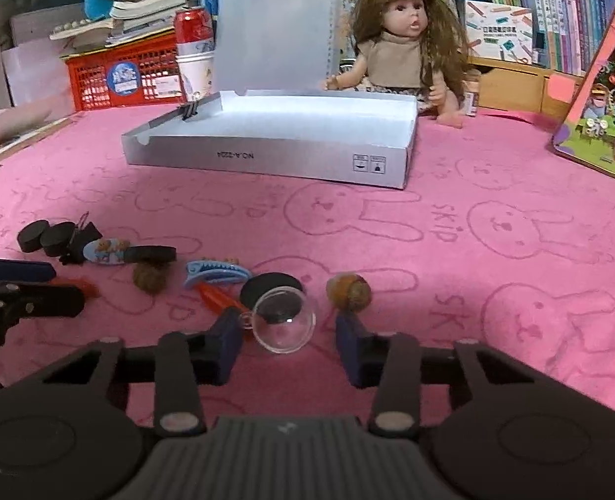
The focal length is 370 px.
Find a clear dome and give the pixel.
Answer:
(285, 325)

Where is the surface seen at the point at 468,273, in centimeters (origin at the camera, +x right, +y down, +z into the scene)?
(9.7, 1.5, 20.8)

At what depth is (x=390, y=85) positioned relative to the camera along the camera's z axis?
0.495m

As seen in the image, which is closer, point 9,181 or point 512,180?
point 512,180

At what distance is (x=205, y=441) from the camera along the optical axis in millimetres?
52

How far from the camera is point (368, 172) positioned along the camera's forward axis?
29.3cm

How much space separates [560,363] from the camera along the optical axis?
145 mm

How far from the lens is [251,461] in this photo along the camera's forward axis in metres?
0.049

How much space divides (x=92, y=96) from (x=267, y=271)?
79.0cm

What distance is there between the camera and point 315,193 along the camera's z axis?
0.294 meters

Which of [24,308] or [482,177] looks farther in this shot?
[482,177]

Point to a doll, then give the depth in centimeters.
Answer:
(401, 41), 45.3 centimeters

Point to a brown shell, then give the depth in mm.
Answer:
(349, 291), 180 mm

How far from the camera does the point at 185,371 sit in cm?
7.4

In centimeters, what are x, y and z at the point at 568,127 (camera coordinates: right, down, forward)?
(31.9, -14.1, 34.6)

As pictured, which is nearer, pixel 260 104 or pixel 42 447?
pixel 42 447

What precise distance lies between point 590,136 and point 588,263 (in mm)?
238

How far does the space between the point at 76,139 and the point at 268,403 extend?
0.565 metres

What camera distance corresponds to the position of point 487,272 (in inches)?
8.15

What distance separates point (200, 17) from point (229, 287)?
52.3cm
